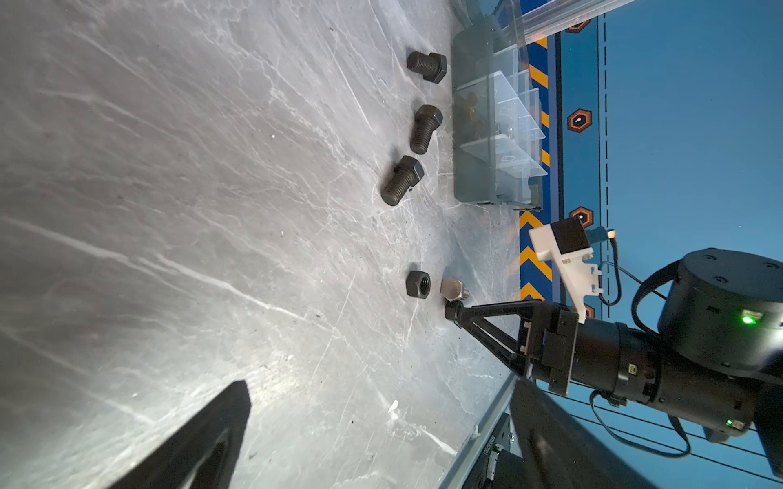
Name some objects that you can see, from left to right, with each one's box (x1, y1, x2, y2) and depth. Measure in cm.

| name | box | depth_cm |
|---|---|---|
| black hex bolt | [381, 155, 424, 206] | 23.2 |
| black hex nut | [405, 270, 431, 299] | 25.5 |
| black hex bolt | [407, 51, 447, 84] | 26.8 |
| black hex bolt | [410, 104, 443, 155] | 26.2 |

